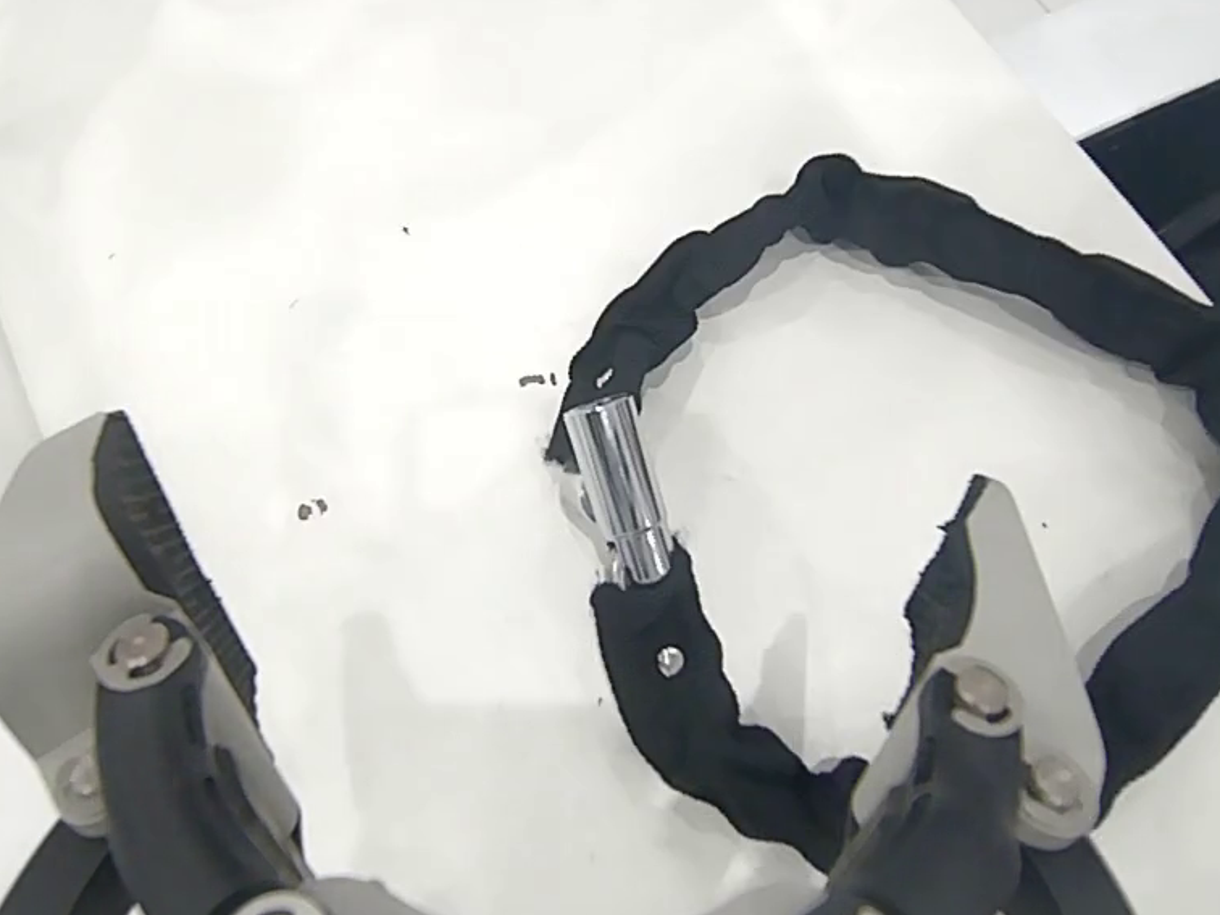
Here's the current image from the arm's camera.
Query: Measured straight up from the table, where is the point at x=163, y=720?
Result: Its height is 14.3 cm.
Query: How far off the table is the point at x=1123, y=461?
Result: Its height is 0.0 cm.
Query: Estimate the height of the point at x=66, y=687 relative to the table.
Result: It's 13.7 cm up.
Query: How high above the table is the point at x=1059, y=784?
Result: Its height is 13.2 cm.
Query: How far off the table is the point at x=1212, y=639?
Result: It's 1.6 cm up.
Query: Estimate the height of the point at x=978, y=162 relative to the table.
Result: Its height is 0.0 cm.
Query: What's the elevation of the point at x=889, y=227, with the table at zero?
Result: It's 1.7 cm up.
